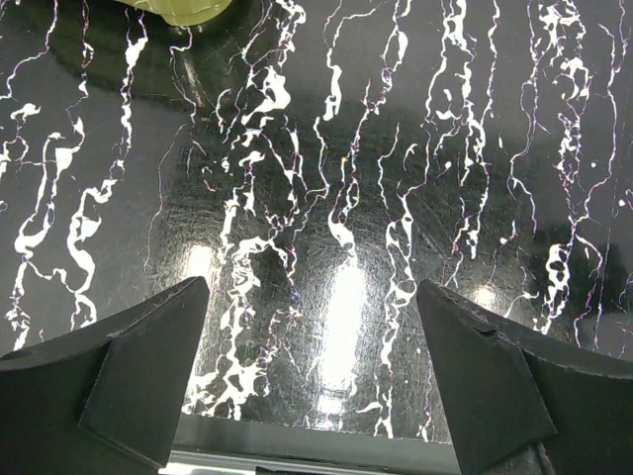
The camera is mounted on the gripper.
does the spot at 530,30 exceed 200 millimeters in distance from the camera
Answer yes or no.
Yes
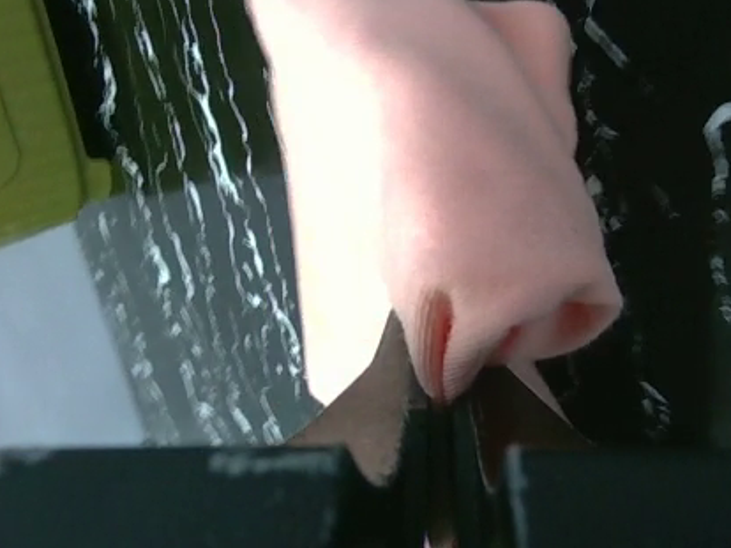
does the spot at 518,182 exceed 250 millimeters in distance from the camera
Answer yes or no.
No
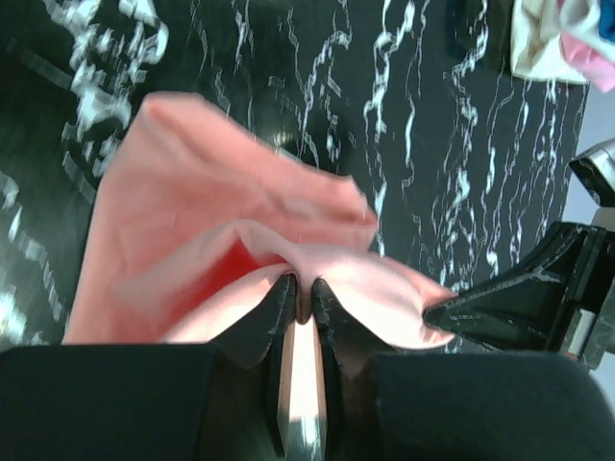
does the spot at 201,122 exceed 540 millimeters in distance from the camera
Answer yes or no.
No
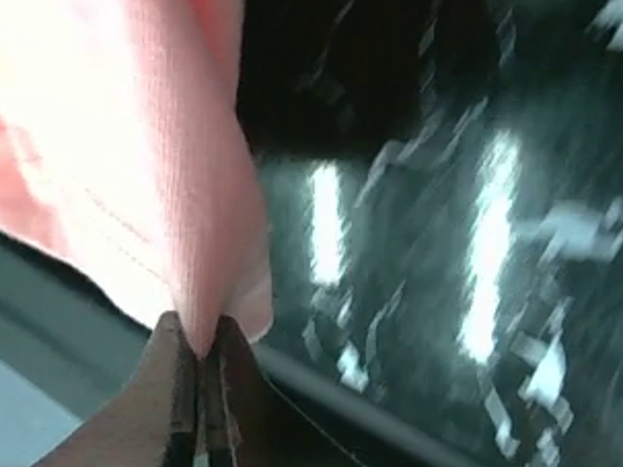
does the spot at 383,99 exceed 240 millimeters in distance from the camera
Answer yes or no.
No
